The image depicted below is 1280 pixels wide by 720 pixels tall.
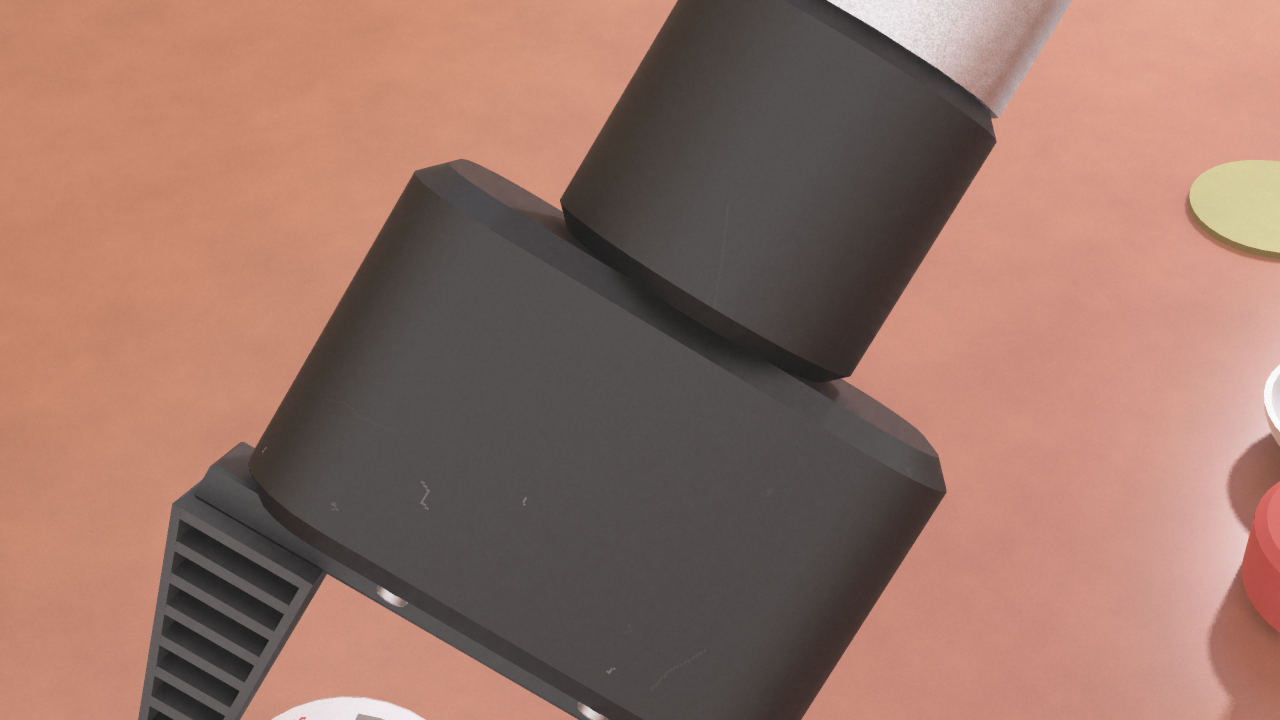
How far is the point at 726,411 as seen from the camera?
0.250 metres

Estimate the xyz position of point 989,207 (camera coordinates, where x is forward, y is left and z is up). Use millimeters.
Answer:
(937, -183, 80)

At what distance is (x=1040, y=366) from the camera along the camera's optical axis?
83.6 centimetres

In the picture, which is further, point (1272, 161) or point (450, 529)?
point (1272, 161)

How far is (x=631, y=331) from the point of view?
24.9 cm

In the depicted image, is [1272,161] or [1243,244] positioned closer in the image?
[1243,244]

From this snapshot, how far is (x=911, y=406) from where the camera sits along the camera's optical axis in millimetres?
816

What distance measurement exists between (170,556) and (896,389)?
0.593 metres

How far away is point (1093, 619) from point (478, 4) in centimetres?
59.7

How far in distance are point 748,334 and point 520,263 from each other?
3.3cm

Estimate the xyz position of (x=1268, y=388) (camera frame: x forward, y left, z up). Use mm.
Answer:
(777, -273, -12)

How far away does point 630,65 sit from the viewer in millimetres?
1061

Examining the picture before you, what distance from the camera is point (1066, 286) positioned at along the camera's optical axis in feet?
2.896

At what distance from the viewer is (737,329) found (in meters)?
0.248

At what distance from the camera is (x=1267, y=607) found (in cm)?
70.1

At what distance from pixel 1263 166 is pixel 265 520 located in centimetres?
79.8

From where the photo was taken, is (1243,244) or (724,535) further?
(1243,244)

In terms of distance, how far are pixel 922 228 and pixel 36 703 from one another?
1.766 feet

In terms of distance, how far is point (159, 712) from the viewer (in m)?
0.278

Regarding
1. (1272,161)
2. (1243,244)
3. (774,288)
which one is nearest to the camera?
(774,288)

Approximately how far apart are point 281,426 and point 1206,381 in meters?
0.646

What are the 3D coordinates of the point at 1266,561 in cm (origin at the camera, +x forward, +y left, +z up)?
(69.5, -24.3, -7.8)

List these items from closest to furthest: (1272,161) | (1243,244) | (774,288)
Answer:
1. (774,288)
2. (1243,244)
3. (1272,161)
